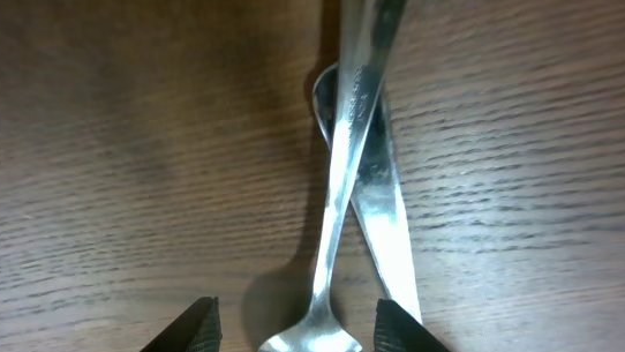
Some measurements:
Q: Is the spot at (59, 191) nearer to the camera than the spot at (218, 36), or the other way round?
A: spot at (218, 36)
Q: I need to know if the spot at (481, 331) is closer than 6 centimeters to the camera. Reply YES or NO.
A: NO
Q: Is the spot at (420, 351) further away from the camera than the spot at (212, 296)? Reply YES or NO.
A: NO
